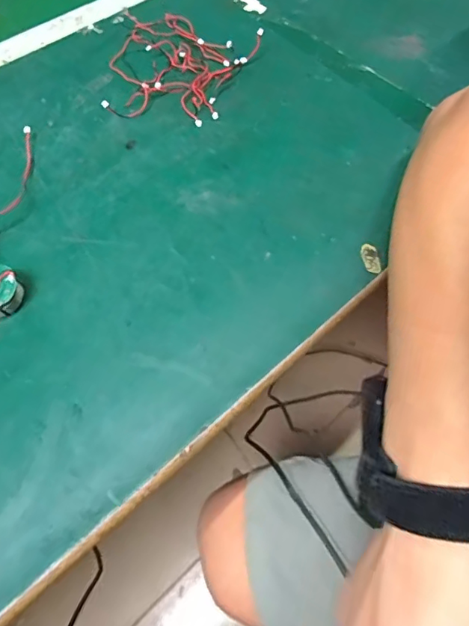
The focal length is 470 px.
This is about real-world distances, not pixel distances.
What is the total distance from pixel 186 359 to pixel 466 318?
17.0 cm

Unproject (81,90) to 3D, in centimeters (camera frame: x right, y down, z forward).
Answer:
(-14.9, -21.9, 41.6)

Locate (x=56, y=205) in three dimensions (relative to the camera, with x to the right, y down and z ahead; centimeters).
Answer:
(-14.2, -9.4, 37.7)

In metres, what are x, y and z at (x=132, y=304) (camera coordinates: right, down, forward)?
(-0.070, -0.016, 0.346)

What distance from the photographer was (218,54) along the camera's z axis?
0.415 m

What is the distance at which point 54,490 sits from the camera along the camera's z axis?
31.6 centimetres

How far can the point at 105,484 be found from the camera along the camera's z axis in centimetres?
31.4

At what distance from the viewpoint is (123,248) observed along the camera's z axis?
1.180 feet

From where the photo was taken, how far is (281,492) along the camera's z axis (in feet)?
1.696

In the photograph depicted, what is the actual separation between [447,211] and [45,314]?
0.274 meters

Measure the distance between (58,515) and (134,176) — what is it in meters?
0.226

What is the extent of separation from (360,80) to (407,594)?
36.7 centimetres

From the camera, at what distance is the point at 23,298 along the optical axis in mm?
351

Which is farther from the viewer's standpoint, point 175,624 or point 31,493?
point 175,624

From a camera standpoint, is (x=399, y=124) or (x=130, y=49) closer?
(x=399, y=124)

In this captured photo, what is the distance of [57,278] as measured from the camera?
357 millimetres

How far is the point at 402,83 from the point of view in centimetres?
39.9

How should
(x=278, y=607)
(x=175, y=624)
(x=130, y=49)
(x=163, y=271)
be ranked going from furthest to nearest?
(x=175, y=624) > (x=278, y=607) > (x=130, y=49) > (x=163, y=271)

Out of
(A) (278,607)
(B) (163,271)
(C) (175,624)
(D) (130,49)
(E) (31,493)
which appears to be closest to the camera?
(E) (31,493)

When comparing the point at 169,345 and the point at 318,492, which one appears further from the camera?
the point at 318,492

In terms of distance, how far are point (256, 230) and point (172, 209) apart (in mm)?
69

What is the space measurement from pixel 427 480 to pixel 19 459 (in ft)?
0.741

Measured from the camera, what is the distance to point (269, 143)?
14.97 inches
